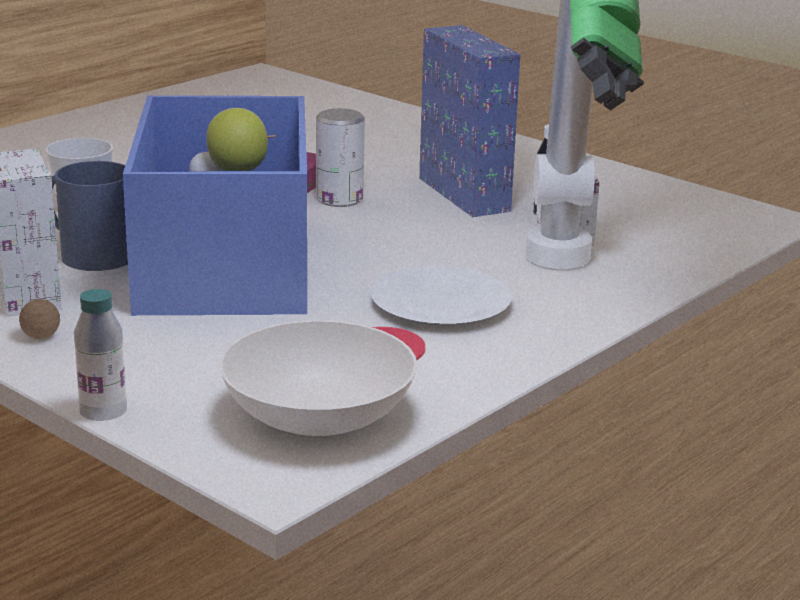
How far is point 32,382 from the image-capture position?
150.6cm

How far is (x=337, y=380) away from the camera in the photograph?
1507 mm

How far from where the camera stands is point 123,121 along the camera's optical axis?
7.598ft

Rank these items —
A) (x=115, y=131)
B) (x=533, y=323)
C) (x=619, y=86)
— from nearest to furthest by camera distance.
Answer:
(x=619, y=86) → (x=533, y=323) → (x=115, y=131)

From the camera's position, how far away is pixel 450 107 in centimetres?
197.5

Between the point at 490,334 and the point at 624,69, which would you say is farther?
the point at 490,334

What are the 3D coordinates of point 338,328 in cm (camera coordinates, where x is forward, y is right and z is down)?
(152.2, -6.4, 3.0)

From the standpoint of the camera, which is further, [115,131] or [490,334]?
[115,131]

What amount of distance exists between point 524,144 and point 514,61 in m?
0.368

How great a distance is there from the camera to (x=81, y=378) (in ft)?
4.670

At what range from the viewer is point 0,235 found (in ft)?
5.275

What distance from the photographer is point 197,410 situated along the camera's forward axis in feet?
4.791

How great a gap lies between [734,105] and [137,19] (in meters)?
3.681

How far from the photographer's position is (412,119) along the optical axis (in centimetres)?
236.2

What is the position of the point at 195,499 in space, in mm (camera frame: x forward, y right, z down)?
(1332, -186, 182)

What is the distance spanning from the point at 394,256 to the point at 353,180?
0.186 meters

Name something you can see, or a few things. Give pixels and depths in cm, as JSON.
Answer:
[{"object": "mug", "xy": [91, 215], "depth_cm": 174.2}, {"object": "bottle", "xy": [99, 358], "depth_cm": 140.8}]

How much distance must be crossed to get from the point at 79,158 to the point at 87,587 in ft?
3.606
